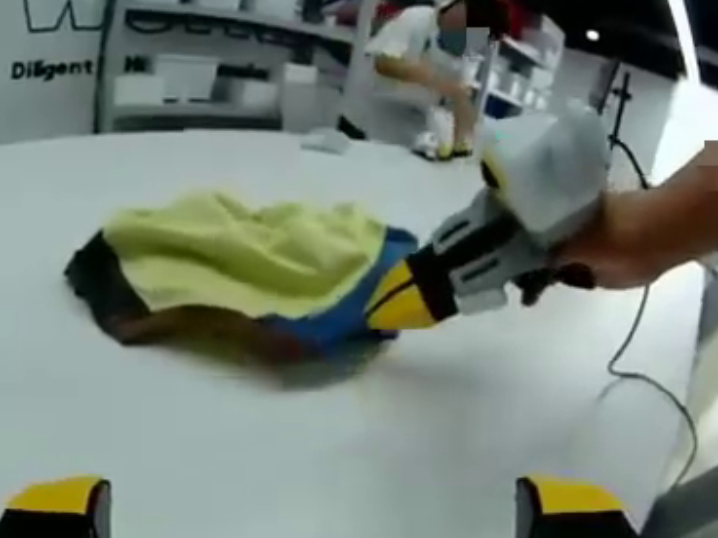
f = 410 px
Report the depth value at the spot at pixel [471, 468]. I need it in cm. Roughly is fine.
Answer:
24 centimetres
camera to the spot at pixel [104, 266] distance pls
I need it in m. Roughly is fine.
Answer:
0.29 metres
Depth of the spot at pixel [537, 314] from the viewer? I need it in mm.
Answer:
466 millimetres
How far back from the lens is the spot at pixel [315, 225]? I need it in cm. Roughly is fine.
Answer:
39 centimetres
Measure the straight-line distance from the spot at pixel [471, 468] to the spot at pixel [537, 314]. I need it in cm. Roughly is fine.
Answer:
28 centimetres
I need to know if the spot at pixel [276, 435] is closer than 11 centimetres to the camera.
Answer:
no
